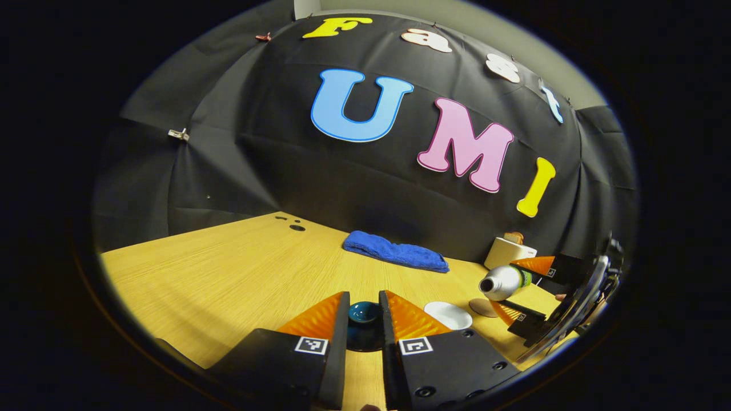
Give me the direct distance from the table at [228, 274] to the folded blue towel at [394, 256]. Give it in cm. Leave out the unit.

45.4

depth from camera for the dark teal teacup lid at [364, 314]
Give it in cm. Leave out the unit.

10.7

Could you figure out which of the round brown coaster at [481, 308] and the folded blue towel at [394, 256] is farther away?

folded blue towel

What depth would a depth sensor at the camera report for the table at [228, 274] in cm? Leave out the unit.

20.7

